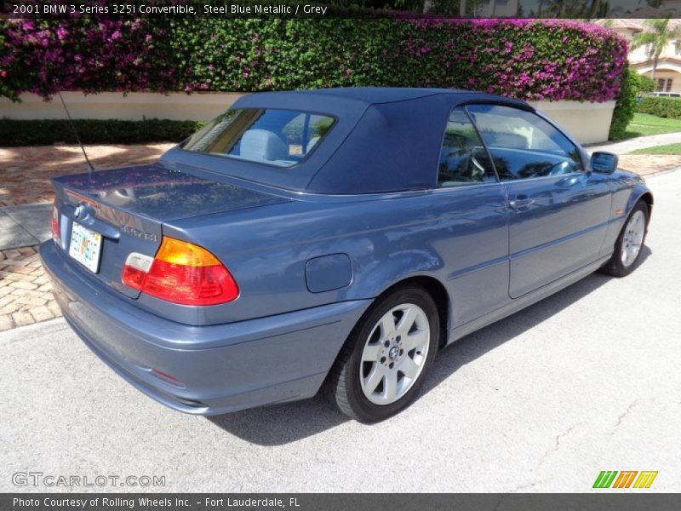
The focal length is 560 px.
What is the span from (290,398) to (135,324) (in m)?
0.72

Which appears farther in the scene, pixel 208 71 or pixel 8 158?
pixel 208 71

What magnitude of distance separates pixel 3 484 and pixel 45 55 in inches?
373

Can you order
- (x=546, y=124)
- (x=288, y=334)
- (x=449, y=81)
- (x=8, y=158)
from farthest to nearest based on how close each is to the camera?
(x=449, y=81), (x=8, y=158), (x=546, y=124), (x=288, y=334)

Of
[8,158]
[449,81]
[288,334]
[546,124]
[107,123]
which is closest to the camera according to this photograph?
[288,334]

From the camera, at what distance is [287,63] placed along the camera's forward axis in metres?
12.0

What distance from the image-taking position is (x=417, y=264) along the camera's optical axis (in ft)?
8.82

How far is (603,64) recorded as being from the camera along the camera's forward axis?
46.6 feet

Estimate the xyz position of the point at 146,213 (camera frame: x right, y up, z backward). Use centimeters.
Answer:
(-79, 17, -230)

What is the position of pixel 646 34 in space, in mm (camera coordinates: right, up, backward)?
(32069, 23149, -58781)

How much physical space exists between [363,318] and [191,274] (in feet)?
2.69

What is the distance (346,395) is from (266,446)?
1.49ft

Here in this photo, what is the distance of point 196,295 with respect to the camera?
2141 millimetres

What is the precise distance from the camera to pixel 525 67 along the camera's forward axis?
13.4 metres

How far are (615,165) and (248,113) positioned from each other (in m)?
2.72

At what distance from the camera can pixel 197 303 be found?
84.2 inches

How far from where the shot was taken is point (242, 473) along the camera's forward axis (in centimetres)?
244

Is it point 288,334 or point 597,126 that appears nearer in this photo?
point 288,334

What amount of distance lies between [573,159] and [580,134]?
41.2ft

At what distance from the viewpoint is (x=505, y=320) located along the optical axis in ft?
13.3

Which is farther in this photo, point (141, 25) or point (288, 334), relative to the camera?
point (141, 25)

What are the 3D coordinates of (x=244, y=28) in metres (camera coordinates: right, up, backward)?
(-1.95, 4.62, -11.41)

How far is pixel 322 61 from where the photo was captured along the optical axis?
1216 centimetres
